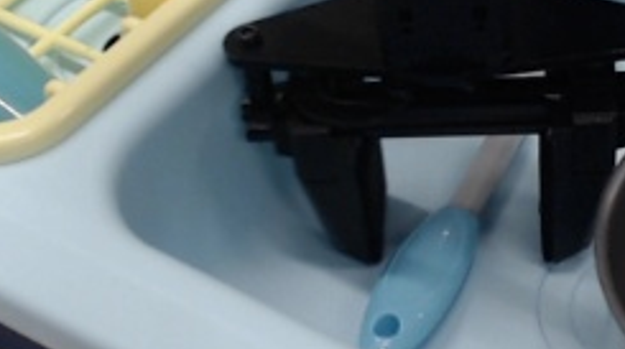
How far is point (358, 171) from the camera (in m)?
0.370
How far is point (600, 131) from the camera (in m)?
0.354
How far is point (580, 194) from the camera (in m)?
0.370
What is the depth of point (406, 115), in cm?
36.5
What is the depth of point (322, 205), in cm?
37.4
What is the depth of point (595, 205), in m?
0.373
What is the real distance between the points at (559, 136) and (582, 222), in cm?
3.1
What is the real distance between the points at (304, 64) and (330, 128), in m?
0.017
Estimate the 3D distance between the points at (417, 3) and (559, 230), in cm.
7.7
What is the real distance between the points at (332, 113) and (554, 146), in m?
0.052
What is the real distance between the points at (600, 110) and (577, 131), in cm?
0.7
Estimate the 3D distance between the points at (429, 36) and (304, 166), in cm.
4.9
